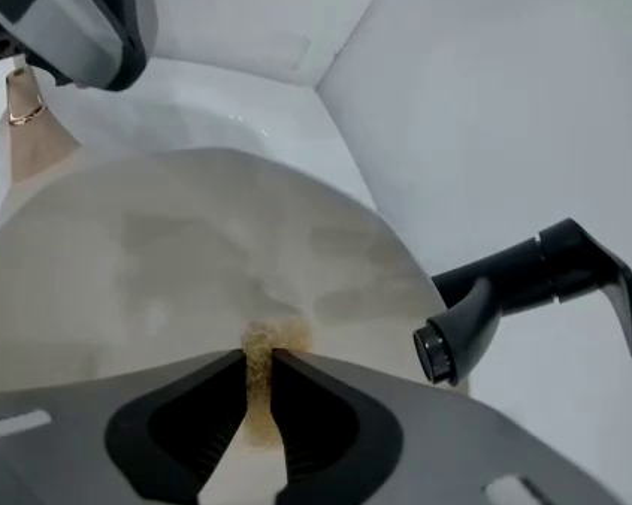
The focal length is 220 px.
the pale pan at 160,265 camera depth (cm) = 13.9
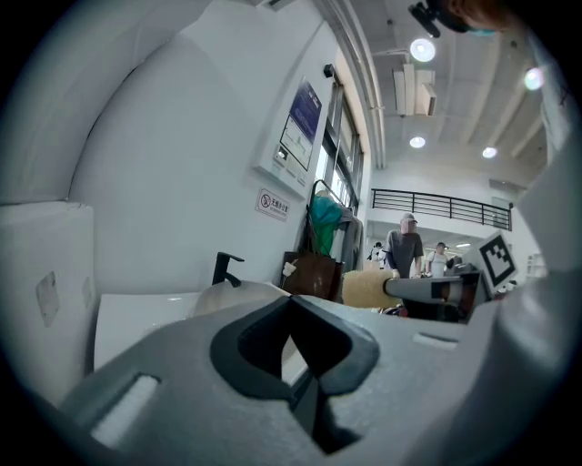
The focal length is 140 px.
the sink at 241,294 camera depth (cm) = 42.8
